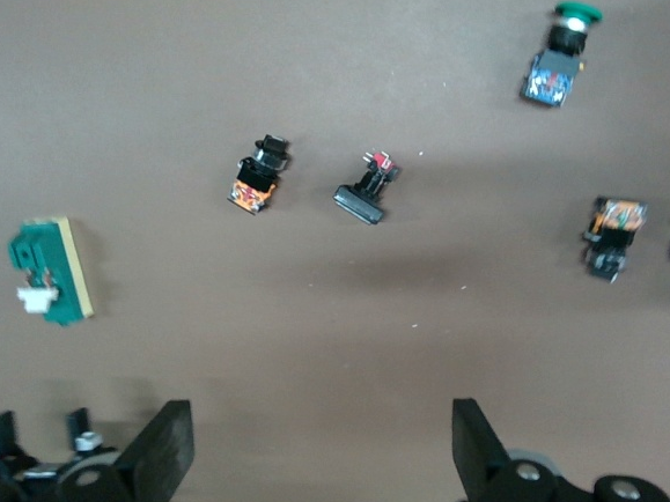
Question: Is the point at (382, 34) further away from the camera than the load switch at (48, 270)?
[A] No
[B] Yes
Answer: A

Question: How much more depth does the point at (273, 364) have than the point at (631, 133)?
[A] 2.9 in
[B] 5.5 in
Answer: B

Question: Give me the depth of the point at (119, 315).
[A] 11.9 in
[B] 21.6 in
Answer: B

Question: Check whether the distance from the camera to the point at (579, 332) is below 12 in.
[A] Yes
[B] No
Answer: B

Question: What is the distance between the load switch at (48, 270) and the point at (382, 34), measured point to point?
[A] 35.3 in
[B] 8.2 in
[C] 73.0 in
[D] 17.1 in
Answer: D

Question: Measure how far the point at (110, 125) and the point at (151, 163) are from each other.
[A] 6.0 in
[B] 2.3 in
[C] 3.7 in
Answer: B

Question: Distance of the point at (151, 163) from the lens?
[A] 33.1 in
[B] 19.1 in
Answer: B

